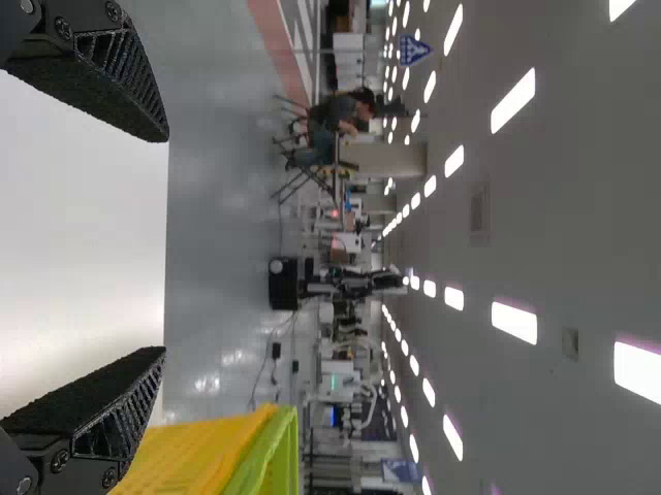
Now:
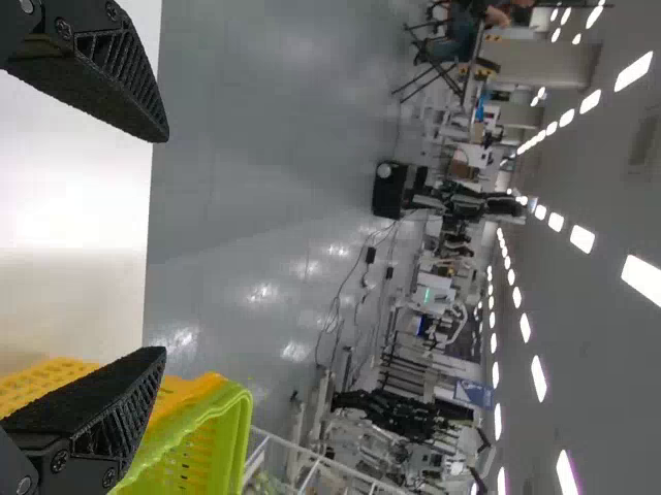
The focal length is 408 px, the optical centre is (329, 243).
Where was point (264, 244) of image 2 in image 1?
[178, 355]
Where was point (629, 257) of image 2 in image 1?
[493, 304]
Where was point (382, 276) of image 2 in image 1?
[289, 371]
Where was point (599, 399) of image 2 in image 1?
[506, 438]
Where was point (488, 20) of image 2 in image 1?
[340, 131]
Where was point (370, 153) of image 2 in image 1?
[258, 253]
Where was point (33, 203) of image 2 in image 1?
[106, 301]
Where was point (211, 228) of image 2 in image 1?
hidden
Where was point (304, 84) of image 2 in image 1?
[197, 196]
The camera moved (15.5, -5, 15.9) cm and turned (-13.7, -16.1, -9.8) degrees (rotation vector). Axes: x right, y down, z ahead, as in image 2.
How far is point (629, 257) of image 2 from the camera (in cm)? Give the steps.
Same point in image 1: (493, 304)
Lens distortion: small
Without the rotation = (493, 304) rotated by (13.7, 16.1, 9.8) degrees = (636, 250)
Disparity in x = 636 - 629 = 7 px, too small to triangulate
Estimated depth ≈ 413.1 cm
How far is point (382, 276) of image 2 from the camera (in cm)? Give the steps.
Same point in image 1: (289, 371)
Lens distortion: small
Without the rotation = (289, 371) rotated by (13.7, 16.1, 9.8) degrees = (391, 271)
Disparity in x = 391 - 382 = 9 px, too small to triangulate
Estimated depth ≈ 590.4 cm
